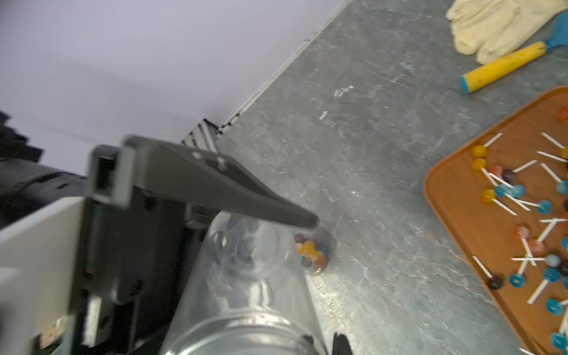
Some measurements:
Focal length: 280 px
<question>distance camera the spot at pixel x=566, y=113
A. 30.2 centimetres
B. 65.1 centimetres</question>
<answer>A</answer>
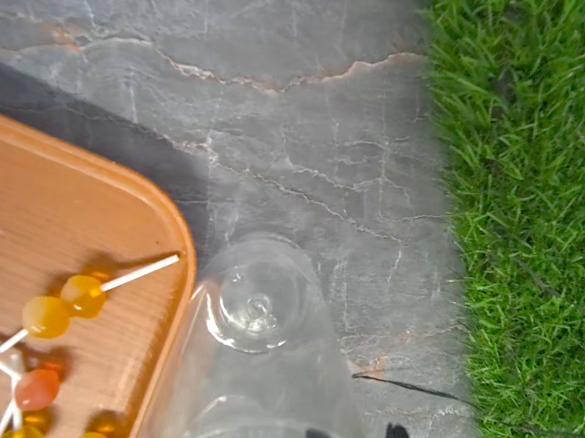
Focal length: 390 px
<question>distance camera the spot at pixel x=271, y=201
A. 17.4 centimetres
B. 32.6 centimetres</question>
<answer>A</answer>
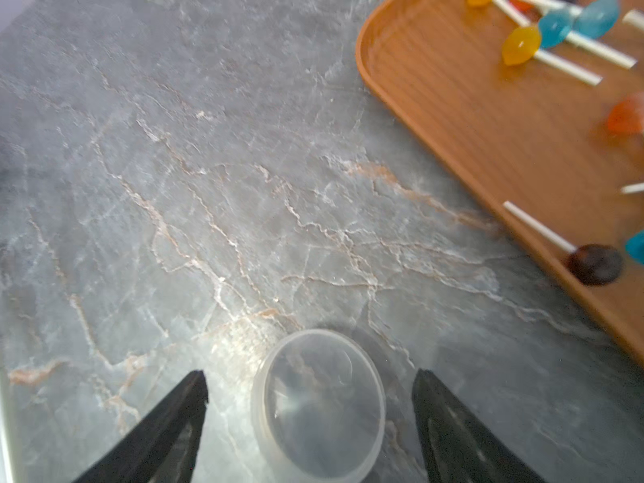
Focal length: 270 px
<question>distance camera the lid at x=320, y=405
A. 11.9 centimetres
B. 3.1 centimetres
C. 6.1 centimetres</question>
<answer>A</answer>
